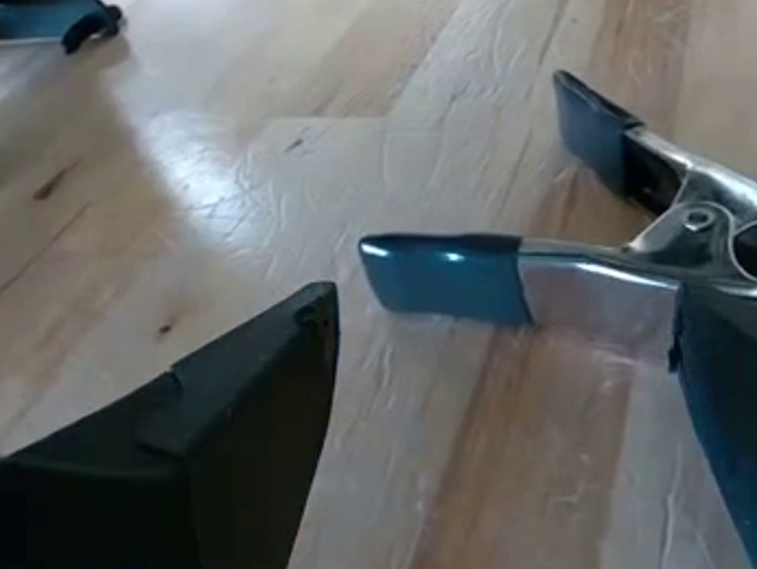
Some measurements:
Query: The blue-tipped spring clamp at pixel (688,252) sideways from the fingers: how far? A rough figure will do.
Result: 0.03 metres right
